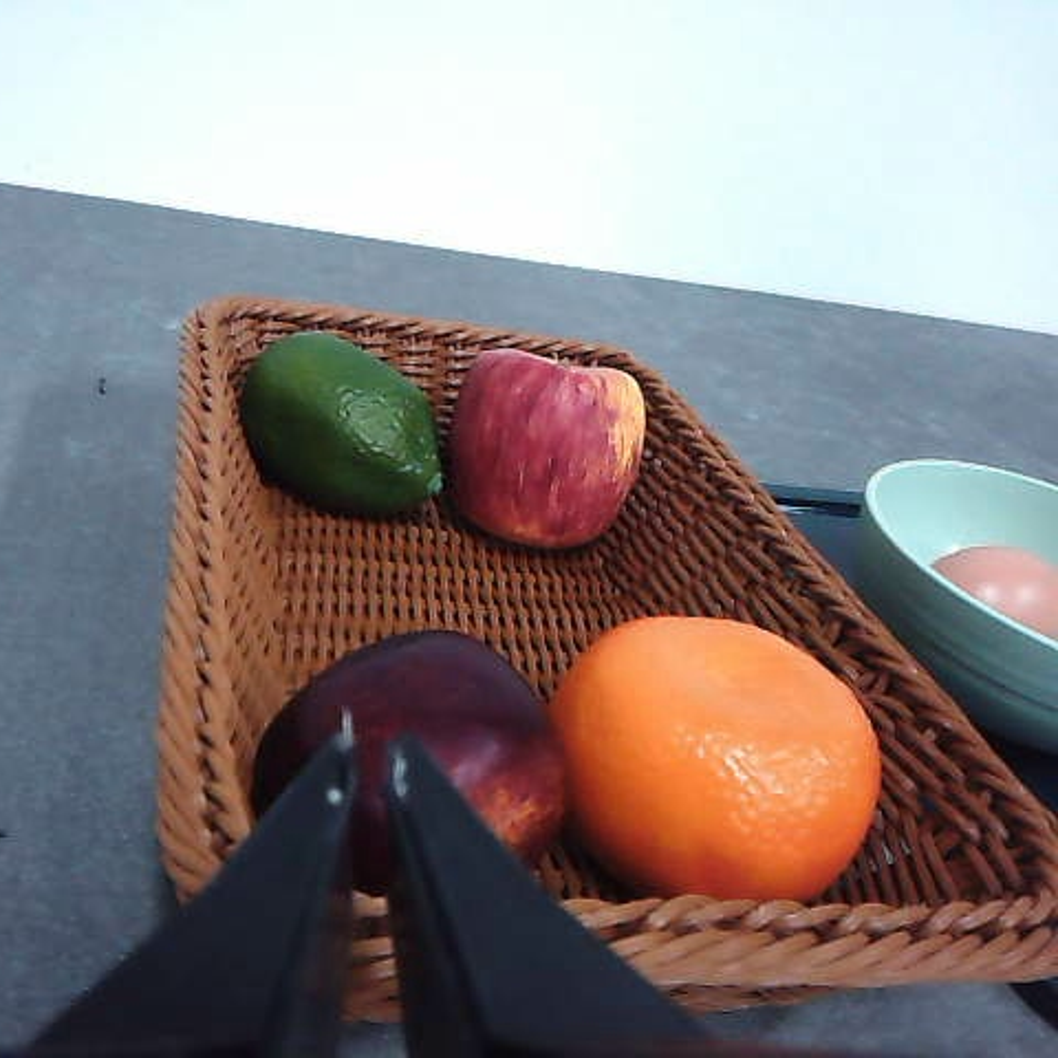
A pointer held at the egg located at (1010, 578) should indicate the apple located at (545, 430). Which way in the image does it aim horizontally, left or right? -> left
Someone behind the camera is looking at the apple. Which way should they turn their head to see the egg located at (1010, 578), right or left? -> right
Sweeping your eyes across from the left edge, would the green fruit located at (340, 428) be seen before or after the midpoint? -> before
